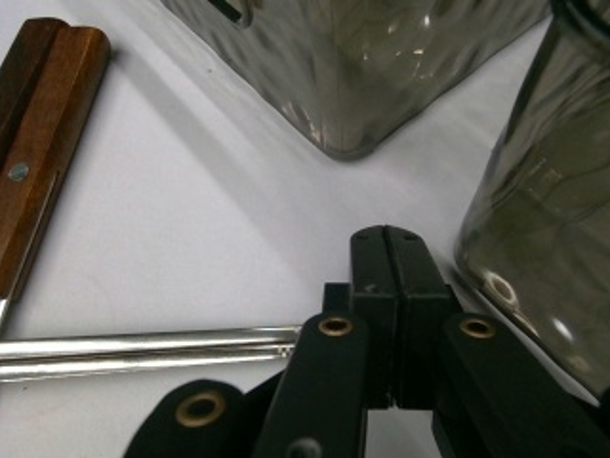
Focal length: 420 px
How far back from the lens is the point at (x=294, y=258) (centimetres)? About 11.8cm from the camera.
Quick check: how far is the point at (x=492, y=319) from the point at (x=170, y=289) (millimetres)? 86mm
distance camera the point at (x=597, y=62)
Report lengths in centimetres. Roughly 4.5cm from the viewpoint.
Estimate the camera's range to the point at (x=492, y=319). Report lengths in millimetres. Somewhere near 67mm.
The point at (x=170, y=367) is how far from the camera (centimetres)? Looks like 10.8cm.
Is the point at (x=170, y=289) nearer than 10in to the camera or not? yes
